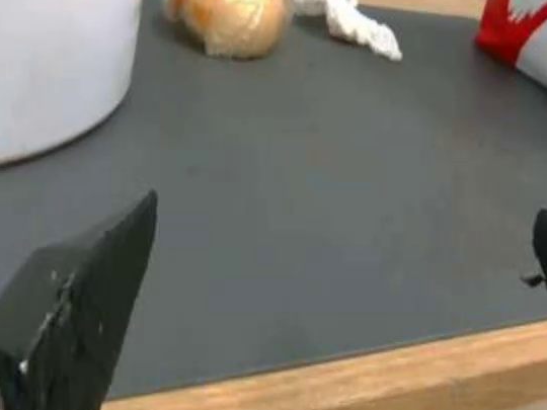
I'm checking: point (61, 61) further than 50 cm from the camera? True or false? False.
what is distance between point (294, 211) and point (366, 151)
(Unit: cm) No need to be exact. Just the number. 8
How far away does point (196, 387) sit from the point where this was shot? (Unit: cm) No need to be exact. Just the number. 16
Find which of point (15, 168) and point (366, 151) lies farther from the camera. point (366, 151)
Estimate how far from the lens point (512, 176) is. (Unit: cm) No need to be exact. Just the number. 30
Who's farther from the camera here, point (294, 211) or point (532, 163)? point (532, 163)
